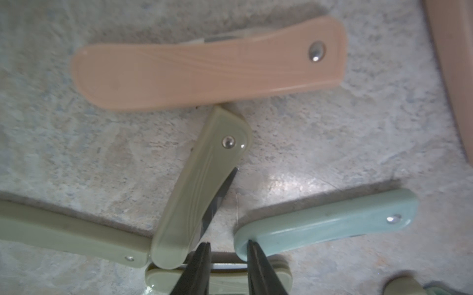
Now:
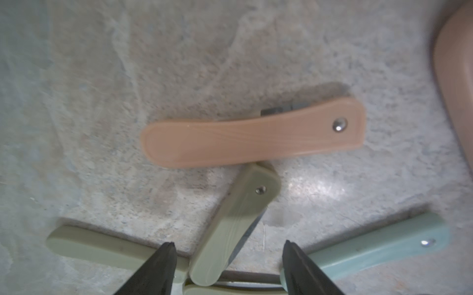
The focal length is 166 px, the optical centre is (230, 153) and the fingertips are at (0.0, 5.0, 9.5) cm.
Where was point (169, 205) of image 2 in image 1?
[124, 170]
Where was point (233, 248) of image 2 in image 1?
[199, 222]
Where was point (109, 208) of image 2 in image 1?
[49, 175]
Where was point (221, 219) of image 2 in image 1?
[182, 183]
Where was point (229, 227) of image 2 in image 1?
[192, 194]
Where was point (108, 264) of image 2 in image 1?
[52, 248]
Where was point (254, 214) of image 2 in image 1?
[221, 177]
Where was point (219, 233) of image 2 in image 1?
[180, 203]
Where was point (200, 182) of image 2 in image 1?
[158, 139]
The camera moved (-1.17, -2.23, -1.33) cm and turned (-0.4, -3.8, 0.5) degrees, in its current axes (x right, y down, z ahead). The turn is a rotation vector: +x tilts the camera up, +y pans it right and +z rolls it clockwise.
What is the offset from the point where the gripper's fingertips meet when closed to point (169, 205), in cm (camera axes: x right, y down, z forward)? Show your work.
Match in image 1: (124, 170)
Lens distortion: small
Corrected for the turn = (124, 170) rotated by (0.4, 3.8, -0.5) degrees = (139, 169)
Parallax in y = 169 − 205 = -36 px
Pixels from centre = 169 − 153 = 16 px
Depth = (focal length × move down − pixels from centre × move ahead) / parallax = (166 × (-2.23) − 16 × (-1.33)) / (-36) = (-370.18 − (-21.28)) / (-36) = -348.9 / (-36) = 9.7 cm
Right of the camera ≈ -3.6 cm
Down from the camera ≈ 2.8 cm
Offset = (right, down, depth) − fingertips = (-3.6, 2.8, 9.7) − (0.0, 5.0, 9.5) = (-3.6, -2.2, 0.2) cm
Between the fingers? no
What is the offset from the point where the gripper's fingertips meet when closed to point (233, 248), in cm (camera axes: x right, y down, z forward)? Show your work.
Match in image 1: (199, 222)
Lens distortion: small, but non-square pixels can throw off triangulation
Depth ≈ 10.6 cm
Right of the camera ≈ 0.2 cm
Down from the camera ≈ 5.7 cm
Offset = (right, down, depth) − fingertips = (0.2, 5.7, 10.6) − (0.0, 5.0, 9.5) = (0.2, 0.7, 1.1) cm
Between the fingers? maybe
